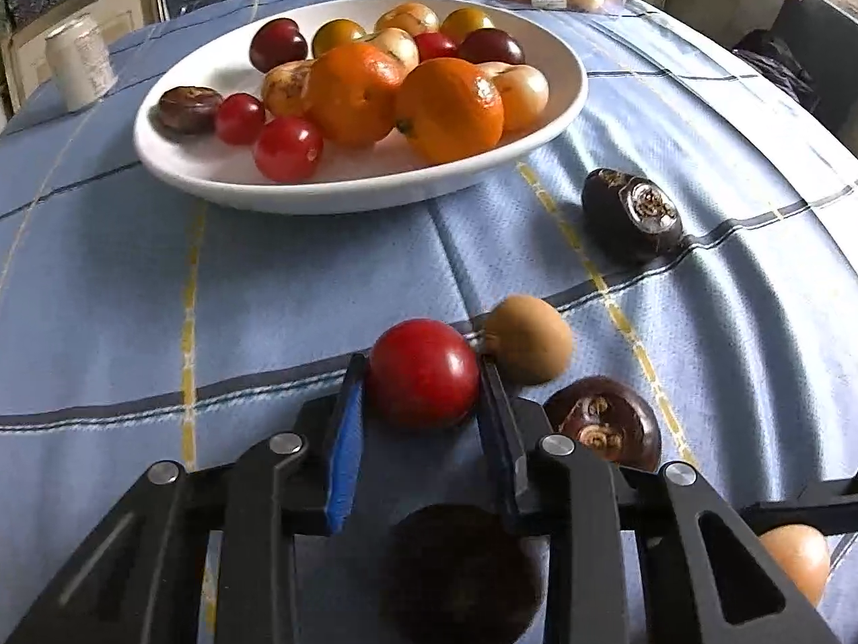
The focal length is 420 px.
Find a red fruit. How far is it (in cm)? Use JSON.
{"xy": [423, 373], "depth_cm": 10.1}
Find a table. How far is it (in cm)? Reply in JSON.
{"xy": [85, 308], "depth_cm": 14.4}
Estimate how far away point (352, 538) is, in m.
0.097
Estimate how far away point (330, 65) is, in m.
0.160
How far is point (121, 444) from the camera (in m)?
0.108
